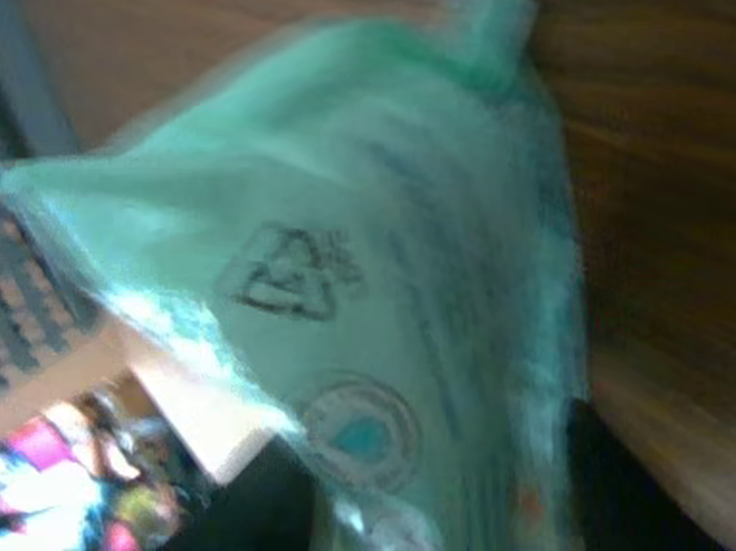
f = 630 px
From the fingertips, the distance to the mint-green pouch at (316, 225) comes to 4 centimeters.
